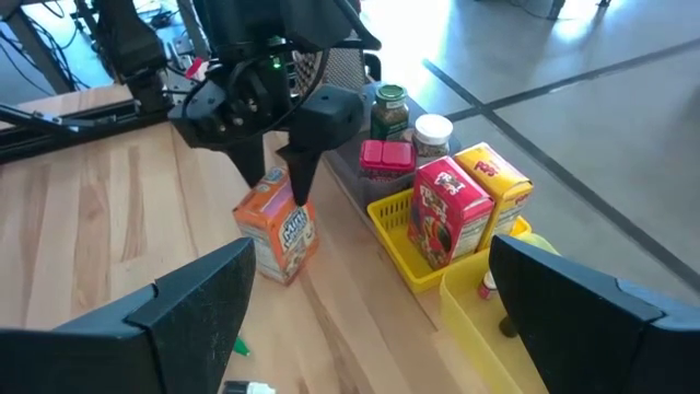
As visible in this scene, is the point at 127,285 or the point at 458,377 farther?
the point at 127,285

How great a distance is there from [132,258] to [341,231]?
265 mm

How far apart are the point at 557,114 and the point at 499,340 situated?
2.051 metres

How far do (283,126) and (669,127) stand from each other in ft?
7.956

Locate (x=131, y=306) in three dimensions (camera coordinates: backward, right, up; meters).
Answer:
(-0.063, -0.039, -0.020)

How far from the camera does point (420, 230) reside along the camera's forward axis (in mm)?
410

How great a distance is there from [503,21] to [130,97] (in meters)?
3.027

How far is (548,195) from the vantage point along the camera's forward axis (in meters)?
1.610

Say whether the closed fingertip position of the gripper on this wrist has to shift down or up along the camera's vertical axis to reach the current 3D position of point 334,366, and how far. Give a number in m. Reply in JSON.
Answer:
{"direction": "down", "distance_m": 0.152}

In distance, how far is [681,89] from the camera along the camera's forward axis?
2141mm

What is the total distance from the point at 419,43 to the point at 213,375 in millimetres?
2889

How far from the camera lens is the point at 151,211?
49.4 cm

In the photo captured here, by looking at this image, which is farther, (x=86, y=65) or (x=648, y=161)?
(x=86, y=65)

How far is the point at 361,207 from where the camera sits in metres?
0.476

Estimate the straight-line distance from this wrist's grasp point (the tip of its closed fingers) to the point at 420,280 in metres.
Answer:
0.259

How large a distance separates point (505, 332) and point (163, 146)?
22.31 inches

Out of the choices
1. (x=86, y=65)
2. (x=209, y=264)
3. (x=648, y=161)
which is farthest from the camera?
(x=86, y=65)

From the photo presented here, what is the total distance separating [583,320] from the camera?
73 millimetres

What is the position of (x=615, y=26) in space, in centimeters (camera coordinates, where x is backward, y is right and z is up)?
(-273.2, 208.4, 130.7)

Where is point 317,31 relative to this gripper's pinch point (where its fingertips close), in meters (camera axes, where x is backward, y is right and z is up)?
(-0.132, -0.031, 0.130)

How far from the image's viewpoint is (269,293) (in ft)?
1.335

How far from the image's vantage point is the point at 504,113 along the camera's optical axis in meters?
2.037

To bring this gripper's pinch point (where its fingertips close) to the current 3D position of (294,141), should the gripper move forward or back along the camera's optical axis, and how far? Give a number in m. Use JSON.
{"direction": "forward", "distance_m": 0.185}

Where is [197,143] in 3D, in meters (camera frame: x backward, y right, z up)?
(-0.292, -0.123, 0.042)

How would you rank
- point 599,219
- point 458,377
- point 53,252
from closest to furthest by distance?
point 458,377
point 53,252
point 599,219

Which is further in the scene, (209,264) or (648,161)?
(648,161)

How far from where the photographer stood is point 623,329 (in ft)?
0.209
